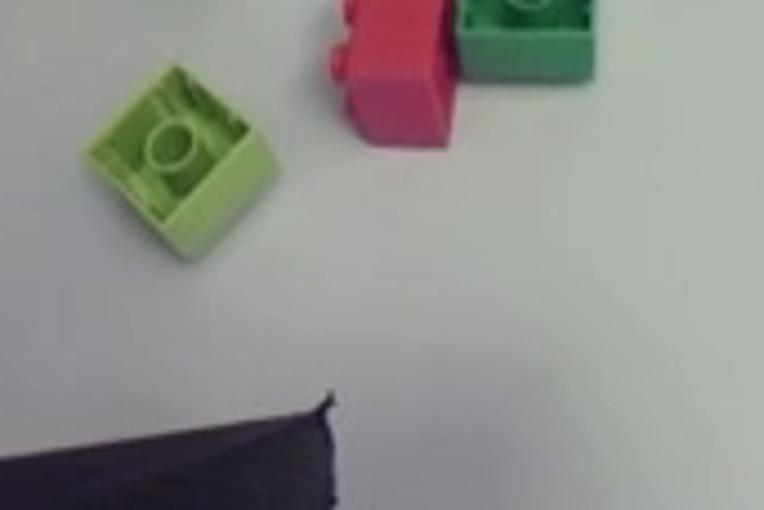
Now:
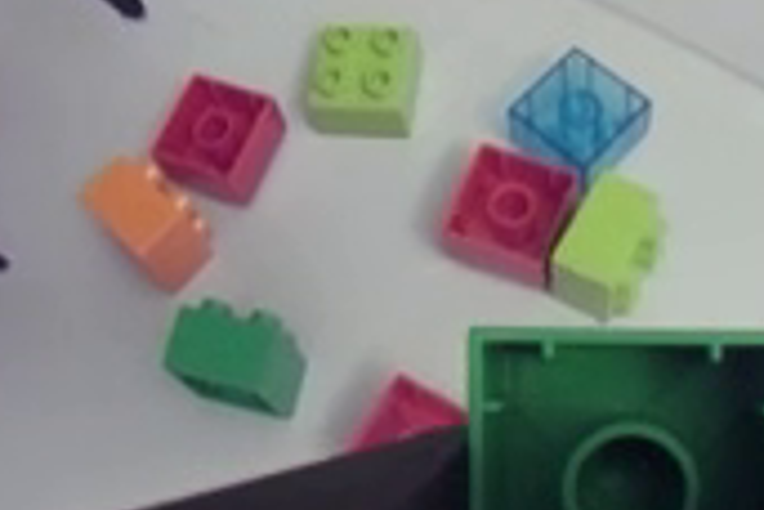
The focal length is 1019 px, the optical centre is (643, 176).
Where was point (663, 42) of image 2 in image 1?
out of view
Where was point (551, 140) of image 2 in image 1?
out of view
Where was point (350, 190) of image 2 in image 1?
out of view
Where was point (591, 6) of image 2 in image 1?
out of view
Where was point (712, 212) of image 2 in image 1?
out of view
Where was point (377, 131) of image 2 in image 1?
out of view
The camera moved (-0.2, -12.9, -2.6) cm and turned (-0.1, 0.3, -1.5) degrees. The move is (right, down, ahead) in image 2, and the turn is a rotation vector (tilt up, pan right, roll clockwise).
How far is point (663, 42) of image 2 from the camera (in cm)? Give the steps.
Same point in image 1: out of view, so can't triangulate
Depth ≈ 35.0 cm
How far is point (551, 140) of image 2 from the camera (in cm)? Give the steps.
Same point in image 1: out of view, so can't triangulate
Depth ≈ 30.3 cm
